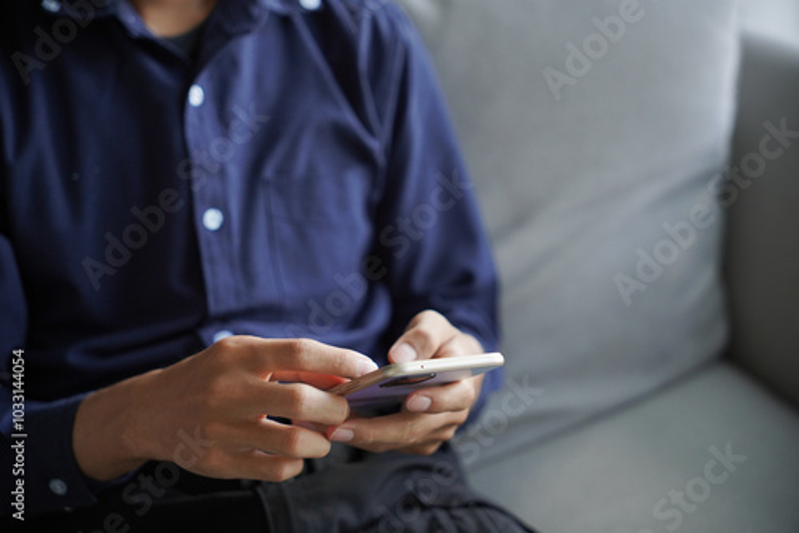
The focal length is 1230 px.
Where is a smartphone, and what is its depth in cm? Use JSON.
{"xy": [413, 379], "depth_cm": 74.7}
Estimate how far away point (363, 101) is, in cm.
91.8
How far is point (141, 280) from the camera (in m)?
0.865
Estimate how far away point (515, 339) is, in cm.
105.0
